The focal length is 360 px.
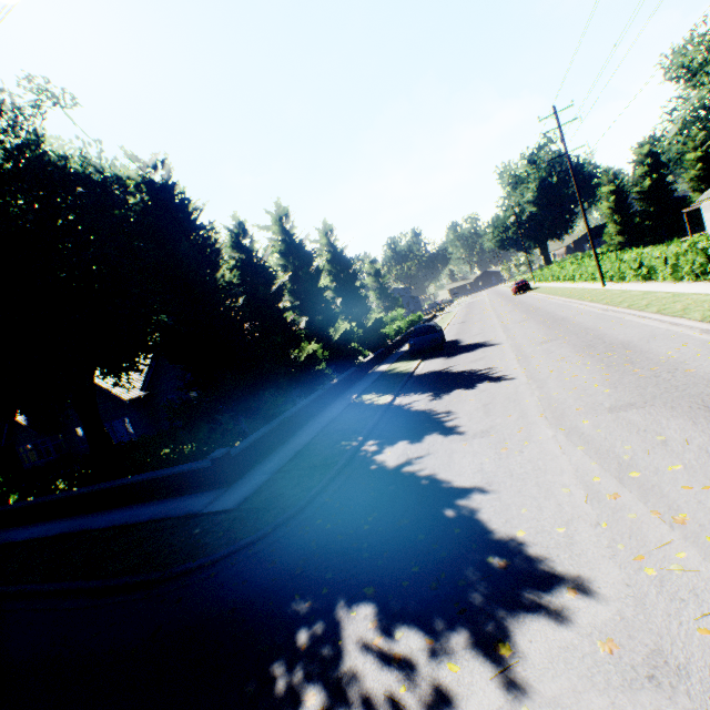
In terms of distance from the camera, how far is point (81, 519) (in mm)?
10961

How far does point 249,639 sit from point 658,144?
3165 inches

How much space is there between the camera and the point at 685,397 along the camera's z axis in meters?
6.12

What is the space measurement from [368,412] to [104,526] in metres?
8.07

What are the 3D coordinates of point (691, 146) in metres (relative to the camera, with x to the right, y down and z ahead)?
(43.42, -26.82, 45.78)

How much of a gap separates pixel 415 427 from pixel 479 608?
5838 millimetres

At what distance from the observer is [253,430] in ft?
51.9

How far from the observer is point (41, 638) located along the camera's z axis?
5555 millimetres

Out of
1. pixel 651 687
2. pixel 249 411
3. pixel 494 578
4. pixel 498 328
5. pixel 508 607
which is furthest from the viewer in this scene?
pixel 498 328

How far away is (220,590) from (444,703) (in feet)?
11.9

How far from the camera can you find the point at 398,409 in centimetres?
1146

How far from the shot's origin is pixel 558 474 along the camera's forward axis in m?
5.16

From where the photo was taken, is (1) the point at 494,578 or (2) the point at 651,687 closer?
(2) the point at 651,687

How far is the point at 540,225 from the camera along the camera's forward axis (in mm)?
63375

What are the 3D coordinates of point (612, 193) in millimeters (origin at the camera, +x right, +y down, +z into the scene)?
(35783, -22393, 49250)

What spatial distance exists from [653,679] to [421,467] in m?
4.49

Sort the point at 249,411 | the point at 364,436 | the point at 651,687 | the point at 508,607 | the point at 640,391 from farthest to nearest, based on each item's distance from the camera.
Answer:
the point at 249,411 → the point at 364,436 → the point at 640,391 → the point at 508,607 → the point at 651,687

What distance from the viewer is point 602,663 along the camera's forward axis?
8.73ft

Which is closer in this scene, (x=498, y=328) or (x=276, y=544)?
(x=276, y=544)

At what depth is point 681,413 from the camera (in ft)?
18.6

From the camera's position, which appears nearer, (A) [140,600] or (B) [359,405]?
(A) [140,600]

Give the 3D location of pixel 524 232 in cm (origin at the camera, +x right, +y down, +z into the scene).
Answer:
(3306, -2396, 6938)

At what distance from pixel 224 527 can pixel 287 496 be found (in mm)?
1313
